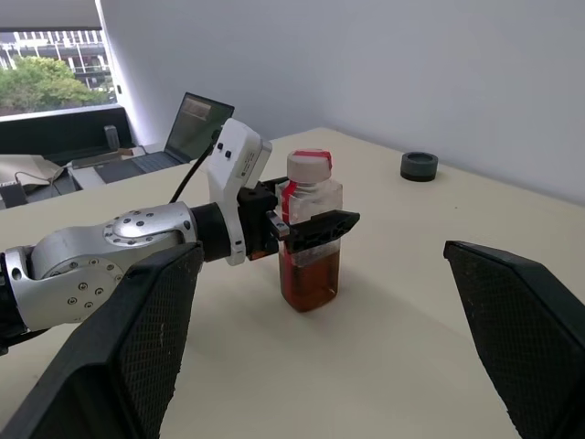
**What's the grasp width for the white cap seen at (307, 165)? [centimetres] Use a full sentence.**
The span of the white cap seen at (307, 165) from edge to edge is 3.5 centimetres.

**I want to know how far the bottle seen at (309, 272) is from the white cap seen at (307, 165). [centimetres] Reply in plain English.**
Straight-line distance, the bottle seen at (309, 272) to the white cap seen at (307, 165): 10.4 centimetres.

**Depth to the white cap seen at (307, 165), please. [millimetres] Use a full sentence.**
The range from the camera to the white cap seen at (307, 165) is 282 millimetres.

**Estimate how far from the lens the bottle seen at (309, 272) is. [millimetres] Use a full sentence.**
Relative to the camera, the bottle seen at (309, 272) sits at a depth of 332 millimetres.

